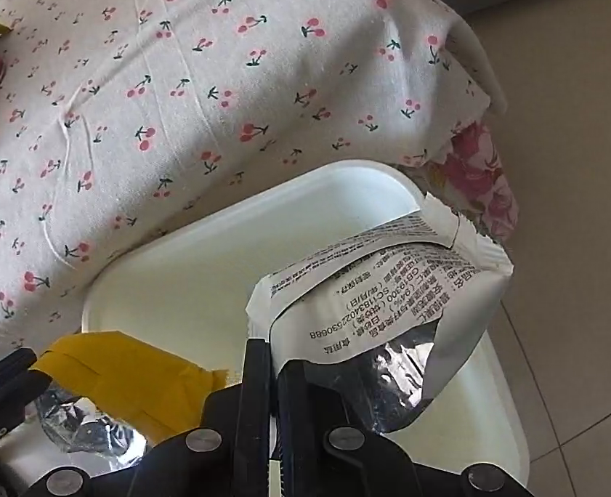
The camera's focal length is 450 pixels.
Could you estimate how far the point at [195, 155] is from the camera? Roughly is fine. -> 23 cm.
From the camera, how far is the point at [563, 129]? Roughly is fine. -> 49 cm.
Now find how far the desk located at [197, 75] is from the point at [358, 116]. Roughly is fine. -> 10 cm.
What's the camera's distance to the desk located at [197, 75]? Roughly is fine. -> 23 cm.
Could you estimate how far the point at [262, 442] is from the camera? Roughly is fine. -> 8 cm.
